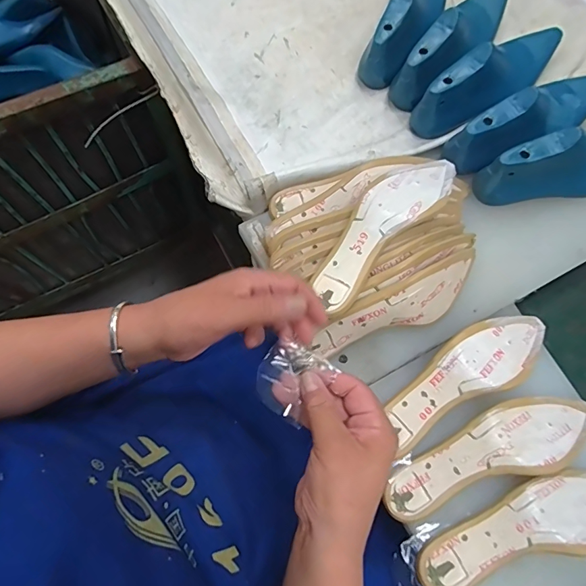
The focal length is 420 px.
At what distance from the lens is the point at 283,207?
20.62 inches

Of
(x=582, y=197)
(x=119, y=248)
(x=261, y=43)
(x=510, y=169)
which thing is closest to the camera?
(x=510, y=169)

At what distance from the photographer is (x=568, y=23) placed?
65.6 centimetres

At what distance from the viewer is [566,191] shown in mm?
547

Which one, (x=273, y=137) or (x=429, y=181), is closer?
(x=429, y=181)

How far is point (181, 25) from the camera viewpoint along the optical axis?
2.033 feet

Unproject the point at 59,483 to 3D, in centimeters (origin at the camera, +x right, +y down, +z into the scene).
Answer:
(-12.3, 10.0, 22.3)

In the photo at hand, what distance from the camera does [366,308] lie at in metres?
0.451

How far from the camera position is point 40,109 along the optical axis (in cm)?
62.7

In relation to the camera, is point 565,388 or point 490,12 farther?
point 490,12

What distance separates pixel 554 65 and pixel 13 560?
0.796 m

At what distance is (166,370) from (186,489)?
0.484 ft

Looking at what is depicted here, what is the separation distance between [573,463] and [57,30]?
1.347 m

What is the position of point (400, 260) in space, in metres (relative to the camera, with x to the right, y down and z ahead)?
(0.113, -0.035, 0.449)

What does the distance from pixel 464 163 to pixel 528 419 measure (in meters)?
0.311

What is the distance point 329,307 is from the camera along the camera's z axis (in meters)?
0.428

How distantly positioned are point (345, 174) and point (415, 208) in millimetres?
105

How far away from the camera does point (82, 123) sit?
686mm

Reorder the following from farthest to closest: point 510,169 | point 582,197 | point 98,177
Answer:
1. point 98,177
2. point 582,197
3. point 510,169

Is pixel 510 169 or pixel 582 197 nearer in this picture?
pixel 510 169

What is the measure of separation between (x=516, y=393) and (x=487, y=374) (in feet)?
0.155

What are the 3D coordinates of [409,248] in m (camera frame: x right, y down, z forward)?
(0.124, -0.047, 0.454)

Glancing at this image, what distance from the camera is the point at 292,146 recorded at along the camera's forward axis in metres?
0.563
